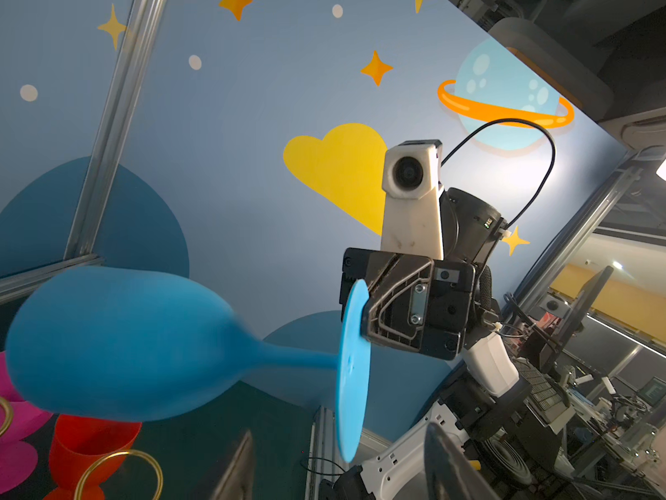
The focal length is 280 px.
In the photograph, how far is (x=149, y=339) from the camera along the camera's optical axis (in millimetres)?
122

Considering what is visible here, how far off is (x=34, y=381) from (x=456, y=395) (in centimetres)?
54.7

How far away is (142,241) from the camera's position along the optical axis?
27.73 inches

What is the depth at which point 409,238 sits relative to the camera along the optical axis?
218mm

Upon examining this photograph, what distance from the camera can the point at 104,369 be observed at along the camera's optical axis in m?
0.116

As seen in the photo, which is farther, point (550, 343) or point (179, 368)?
point (550, 343)

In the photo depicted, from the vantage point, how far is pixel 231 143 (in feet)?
2.153

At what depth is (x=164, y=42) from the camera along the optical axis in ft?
2.024

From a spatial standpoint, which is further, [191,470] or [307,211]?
[307,211]

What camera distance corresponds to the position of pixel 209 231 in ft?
2.293

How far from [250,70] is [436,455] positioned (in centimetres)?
71.0

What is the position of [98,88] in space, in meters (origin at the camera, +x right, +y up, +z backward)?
(-0.450, 0.288, -0.581)

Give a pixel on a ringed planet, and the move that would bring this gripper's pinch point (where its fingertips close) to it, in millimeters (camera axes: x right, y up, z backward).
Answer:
[506,95], offset (376, 368, -545)

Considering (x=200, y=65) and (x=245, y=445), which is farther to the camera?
(x=200, y=65)

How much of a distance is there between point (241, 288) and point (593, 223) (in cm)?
87.3

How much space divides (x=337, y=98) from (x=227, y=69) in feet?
0.774

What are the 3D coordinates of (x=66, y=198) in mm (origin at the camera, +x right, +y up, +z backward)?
(-565, 101, -620)

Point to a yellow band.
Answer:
[657, 311]

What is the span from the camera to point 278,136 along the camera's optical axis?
65.3 cm
